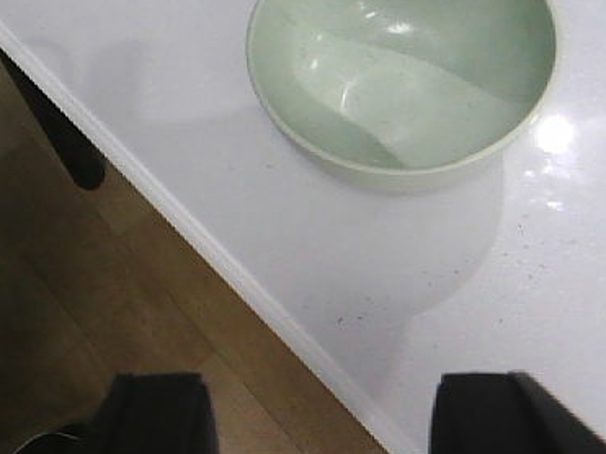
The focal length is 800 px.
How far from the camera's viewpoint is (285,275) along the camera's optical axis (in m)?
0.368

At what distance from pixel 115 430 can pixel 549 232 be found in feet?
0.989

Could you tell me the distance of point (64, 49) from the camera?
0.431 m

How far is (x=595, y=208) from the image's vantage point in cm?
37.0

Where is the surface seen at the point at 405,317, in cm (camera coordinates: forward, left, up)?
(35.5, -4.5, -4.0)

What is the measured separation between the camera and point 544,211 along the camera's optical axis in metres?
0.371

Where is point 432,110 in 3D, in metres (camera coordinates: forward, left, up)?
(0.386, -0.062, 0.056)

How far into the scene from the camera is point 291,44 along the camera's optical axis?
1.229ft

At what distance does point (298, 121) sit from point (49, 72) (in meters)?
0.149

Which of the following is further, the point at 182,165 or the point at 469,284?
the point at 182,165

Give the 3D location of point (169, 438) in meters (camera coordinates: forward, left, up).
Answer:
(0.095, 0.016, -0.025)

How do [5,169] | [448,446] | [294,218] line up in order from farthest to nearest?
[5,169]
[294,218]
[448,446]

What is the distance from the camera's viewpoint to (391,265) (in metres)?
0.365

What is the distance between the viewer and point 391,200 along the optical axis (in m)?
0.378

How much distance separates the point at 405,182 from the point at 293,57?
0.295 ft

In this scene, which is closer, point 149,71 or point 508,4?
point 508,4

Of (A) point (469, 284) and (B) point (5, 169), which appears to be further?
(B) point (5, 169)

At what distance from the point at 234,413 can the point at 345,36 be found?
82.4 centimetres

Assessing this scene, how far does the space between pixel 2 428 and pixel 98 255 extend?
283 millimetres

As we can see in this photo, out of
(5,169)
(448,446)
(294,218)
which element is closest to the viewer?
(448,446)

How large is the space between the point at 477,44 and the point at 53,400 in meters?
0.960

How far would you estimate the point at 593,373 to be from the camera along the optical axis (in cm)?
34.0

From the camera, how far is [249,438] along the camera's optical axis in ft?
3.646
